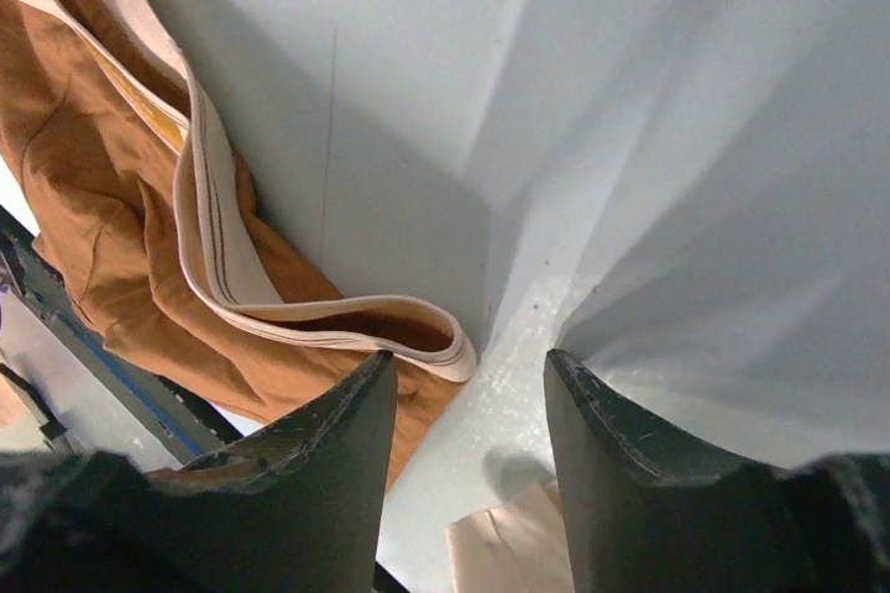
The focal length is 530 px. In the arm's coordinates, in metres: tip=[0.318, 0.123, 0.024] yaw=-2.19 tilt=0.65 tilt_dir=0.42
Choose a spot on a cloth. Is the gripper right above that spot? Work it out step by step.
Cloth: pixel (79, 105)
Spot straight below the gripper: (497, 333)
Gap right in the image ≈ -0.216 m
Gap up in the image ≈ 0.041 m
Image right, in the arm's axes = (cos(yaw), sin(yaw)) = (cos(-2.19), sin(-2.19)) = (-0.580, -0.814)
Image up, in the arm's axes = (-sin(yaw), cos(yaw)) = (0.814, -0.580)
Move = gap right × image right + gap up × image up = -0.216 × (-0.580, -0.814) + 0.041 × (0.814, -0.580) = (0.159, 0.152) m
New position = tip + move = (0.318, 0.123) + (0.159, 0.152) = (0.477, 0.275) m
Distance to move = √(0.159² + 0.152²) = 0.220 m
Lined up (within 0.02 m)? 0.220 ≥ 0.02, so no
